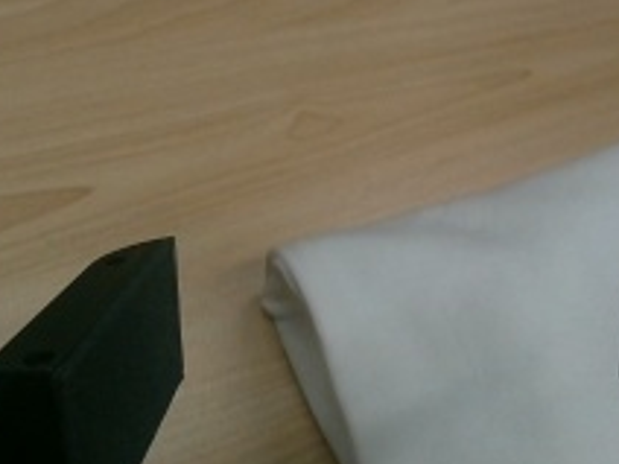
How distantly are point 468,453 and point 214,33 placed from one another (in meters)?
0.164

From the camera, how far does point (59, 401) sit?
0.065 m

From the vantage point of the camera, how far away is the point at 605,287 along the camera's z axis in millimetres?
184

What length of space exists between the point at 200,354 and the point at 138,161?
0.209ft

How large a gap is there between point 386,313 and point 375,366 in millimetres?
15

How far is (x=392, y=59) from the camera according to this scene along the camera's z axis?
241 mm

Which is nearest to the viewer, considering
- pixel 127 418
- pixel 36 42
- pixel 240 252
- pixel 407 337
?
pixel 127 418

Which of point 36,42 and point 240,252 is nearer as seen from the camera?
point 240,252

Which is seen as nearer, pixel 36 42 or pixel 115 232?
pixel 115 232

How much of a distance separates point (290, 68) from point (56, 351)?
17.4 centimetres

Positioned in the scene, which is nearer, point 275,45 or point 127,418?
point 127,418

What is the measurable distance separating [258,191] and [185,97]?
0.141 feet

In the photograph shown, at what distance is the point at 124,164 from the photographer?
0.187 m

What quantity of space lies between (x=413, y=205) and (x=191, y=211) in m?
0.069

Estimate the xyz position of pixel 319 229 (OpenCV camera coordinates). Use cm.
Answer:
(0.3, -0.1, 18.8)

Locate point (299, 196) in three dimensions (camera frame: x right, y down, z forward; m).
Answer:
(-0.003, -0.011, 0.193)

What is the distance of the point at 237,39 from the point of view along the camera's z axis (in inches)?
8.99

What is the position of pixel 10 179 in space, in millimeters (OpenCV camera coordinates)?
(-82, -14, 176)

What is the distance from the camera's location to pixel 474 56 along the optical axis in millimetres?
252

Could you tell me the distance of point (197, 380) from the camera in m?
0.154

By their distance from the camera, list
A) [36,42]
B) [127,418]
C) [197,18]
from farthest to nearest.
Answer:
[197,18]
[36,42]
[127,418]

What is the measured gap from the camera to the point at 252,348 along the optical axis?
162mm

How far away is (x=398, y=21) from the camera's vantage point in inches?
10.05
